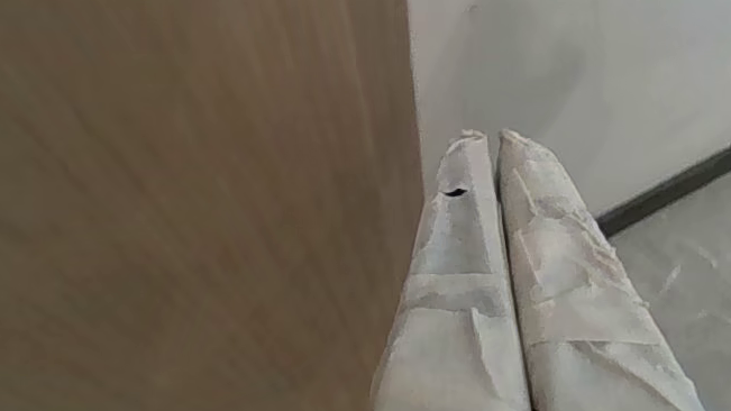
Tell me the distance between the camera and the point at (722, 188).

795 millimeters

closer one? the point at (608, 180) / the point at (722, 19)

the point at (722, 19)

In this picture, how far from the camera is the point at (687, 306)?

734 millimeters

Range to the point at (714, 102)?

658 millimeters

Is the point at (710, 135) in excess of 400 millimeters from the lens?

yes

